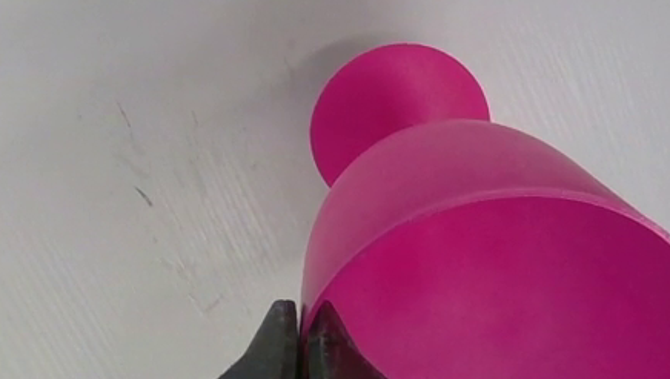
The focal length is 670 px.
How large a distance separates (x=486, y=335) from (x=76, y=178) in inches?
9.97

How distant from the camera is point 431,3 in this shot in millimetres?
342

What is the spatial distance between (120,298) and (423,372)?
0.235m

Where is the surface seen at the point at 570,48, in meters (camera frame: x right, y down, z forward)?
(0.120, -0.072, 0.348)

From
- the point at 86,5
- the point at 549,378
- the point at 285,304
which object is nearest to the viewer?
the point at 285,304

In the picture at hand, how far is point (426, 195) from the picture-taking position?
4.89 inches

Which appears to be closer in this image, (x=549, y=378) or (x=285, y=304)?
(x=285, y=304)

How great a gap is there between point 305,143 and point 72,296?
0.502 feet

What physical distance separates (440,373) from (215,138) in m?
0.213

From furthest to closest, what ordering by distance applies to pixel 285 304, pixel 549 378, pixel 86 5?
pixel 86 5, pixel 549 378, pixel 285 304

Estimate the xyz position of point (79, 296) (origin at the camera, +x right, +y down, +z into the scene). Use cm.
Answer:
(-14.1, 5.9, 35.7)

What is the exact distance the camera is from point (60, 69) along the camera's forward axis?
34.0 cm

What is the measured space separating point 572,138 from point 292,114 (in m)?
0.148

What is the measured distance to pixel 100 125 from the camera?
0.345 meters

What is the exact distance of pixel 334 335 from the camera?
11.5 centimetres

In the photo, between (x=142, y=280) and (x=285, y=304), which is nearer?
(x=285, y=304)

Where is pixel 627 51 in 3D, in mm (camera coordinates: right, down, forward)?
(150, -70, 350)

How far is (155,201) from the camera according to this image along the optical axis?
35.1 centimetres

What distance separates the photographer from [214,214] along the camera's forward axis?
0.354 meters

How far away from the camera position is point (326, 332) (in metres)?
0.117

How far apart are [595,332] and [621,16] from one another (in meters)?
0.240

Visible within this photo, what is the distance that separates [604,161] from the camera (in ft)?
1.175
